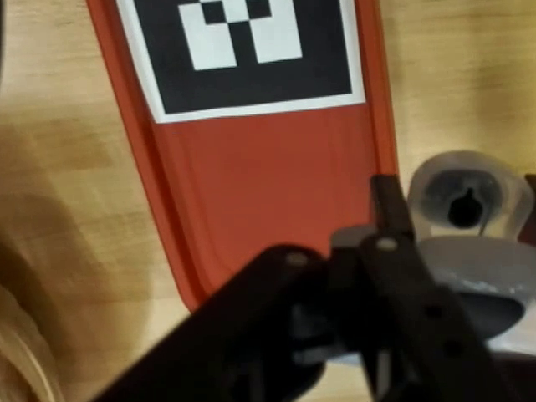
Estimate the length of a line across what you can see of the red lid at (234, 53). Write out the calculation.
Real span ≈ 11.8 cm
Edge pixels: (113, 87), (378, 13)
Span in pixels = √((378 - 113)² + (87 - 13)²) = 275 px
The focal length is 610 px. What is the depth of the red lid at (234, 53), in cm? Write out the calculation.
Distance from the camera = focal length · real span / span in pixels = 610 · 11.8 / 275 = 26.2 cm
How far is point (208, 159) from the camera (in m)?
0.29
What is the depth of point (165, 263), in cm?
31.6
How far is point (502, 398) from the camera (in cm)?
7.7
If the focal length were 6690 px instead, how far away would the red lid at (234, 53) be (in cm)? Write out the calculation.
Distance from the camera = focal length · real span / span in pixels = 6690 · 11.8 / 275 = 287.1 cm
